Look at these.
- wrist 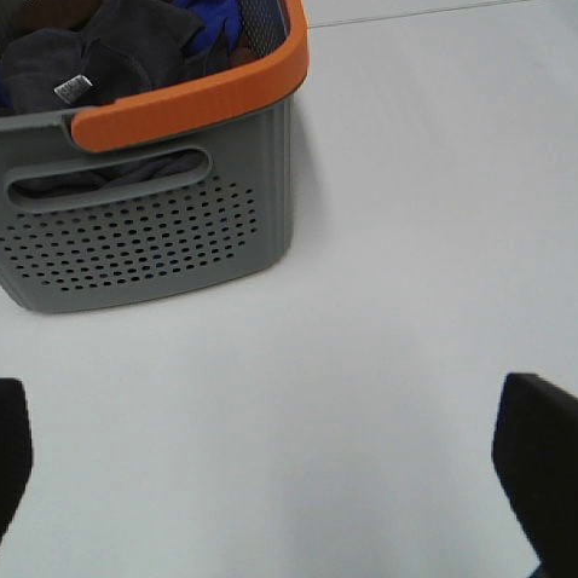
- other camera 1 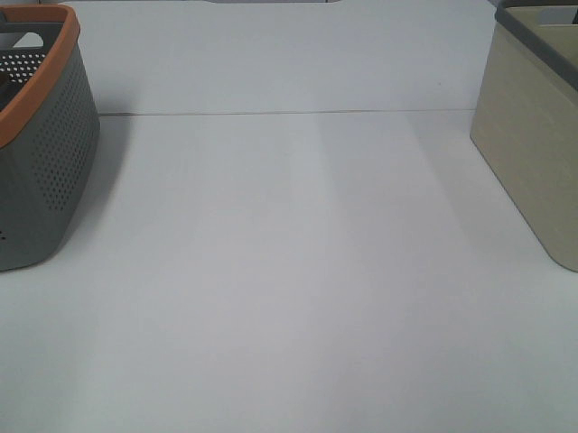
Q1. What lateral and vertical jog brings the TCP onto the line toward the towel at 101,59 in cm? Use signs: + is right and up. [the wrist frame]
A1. -12.7, +5.2

